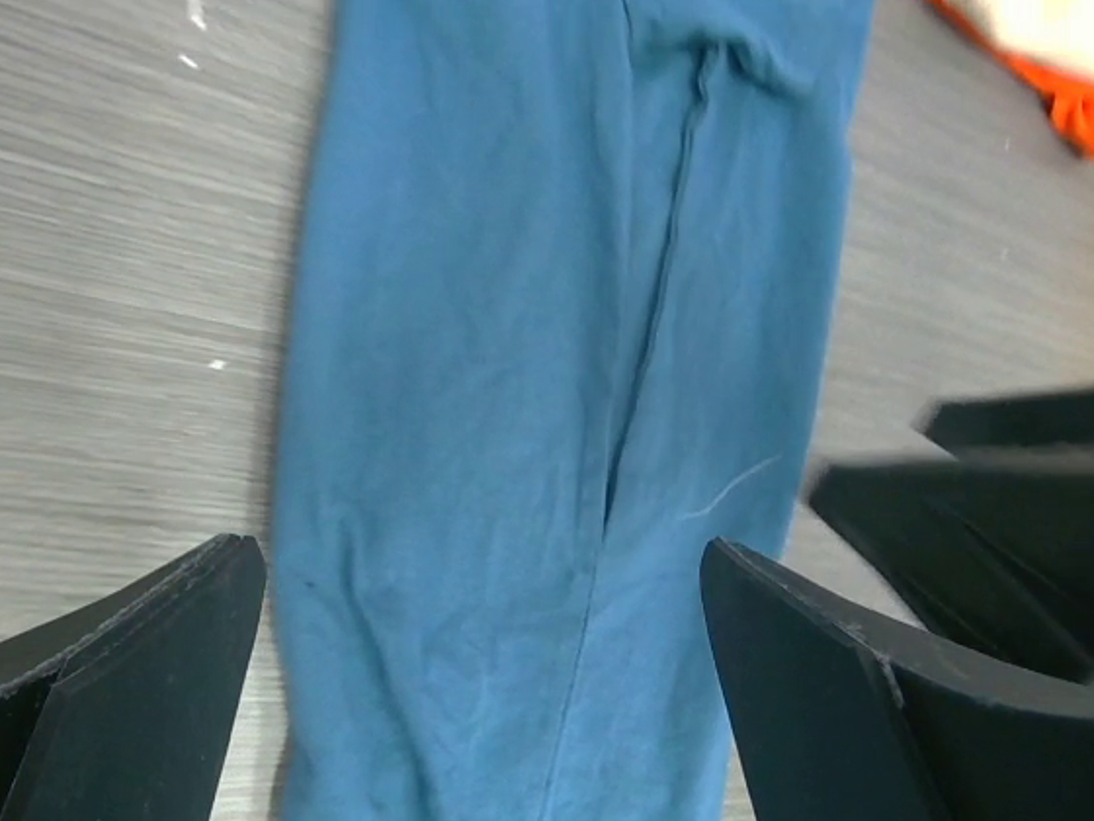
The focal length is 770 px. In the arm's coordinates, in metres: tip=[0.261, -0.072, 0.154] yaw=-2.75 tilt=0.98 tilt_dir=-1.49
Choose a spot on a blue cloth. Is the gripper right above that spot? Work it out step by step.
Blue cloth: pixel (571, 237)
Spot straight below the gripper: (326, 527)
Gap right in the image: about 0.096 m
Gap up in the image: about 0.114 m
Image right, in the arm's axes = (cos(yaw), sin(yaw)) = (cos(-2.75), sin(-2.75)) = (-0.924, -0.382)
Image up, in the arm's axes = (-sin(yaw), cos(yaw)) = (0.382, -0.924)
Move = gap right * image right + gap up * image up = 0.096 * (-0.924, -0.382) + 0.114 * (0.382, -0.924) = (-0.045, -0.142) m
Target = tip + move = (0.261, -0.072) + (-0.045, -0.142) = (0.216, -0.214) m
Length of the move = sqrt((-0.045)^2 + (-0.142)^2) = 0.149 m
Lined up (within 0.02 m)? 0.149 >= 0.02, so no
